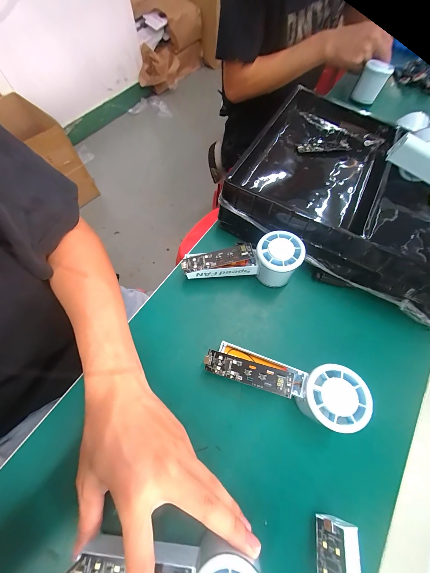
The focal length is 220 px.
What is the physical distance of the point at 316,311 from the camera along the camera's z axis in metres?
0.300

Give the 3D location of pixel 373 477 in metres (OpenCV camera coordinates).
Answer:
(0.166, 0.201, 0.229)

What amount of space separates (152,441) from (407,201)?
0.474 meters

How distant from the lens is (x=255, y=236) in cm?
32.0

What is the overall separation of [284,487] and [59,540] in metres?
0.220

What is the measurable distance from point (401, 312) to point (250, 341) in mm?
210

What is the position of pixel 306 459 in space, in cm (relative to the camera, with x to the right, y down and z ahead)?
(10.0, 18.8, 23.8)

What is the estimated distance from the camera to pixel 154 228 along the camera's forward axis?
1337 millimetres

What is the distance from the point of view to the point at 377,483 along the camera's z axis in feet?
0.745

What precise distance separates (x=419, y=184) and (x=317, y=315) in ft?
0.919

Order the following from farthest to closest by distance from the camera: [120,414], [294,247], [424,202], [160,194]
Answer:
1. [160,194]
2. [424,202]
3. [294,247]
4. [120,414]

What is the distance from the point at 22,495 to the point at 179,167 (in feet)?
5.162

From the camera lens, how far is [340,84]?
0.549 m

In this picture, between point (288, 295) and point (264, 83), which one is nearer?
point (288, 295)

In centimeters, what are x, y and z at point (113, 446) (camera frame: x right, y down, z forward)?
(-8.4, 13.3, 18.1)

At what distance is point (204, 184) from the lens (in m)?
1.293

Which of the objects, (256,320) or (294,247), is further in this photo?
(256,320)

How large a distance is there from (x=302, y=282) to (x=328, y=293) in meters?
0.036

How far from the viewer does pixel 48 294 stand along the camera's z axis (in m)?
0.278

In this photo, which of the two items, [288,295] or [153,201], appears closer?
[288,295]

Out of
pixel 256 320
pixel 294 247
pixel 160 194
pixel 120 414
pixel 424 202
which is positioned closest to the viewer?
pixel 120 414

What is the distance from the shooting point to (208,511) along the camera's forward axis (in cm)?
17.1

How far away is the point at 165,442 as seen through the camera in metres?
0.194
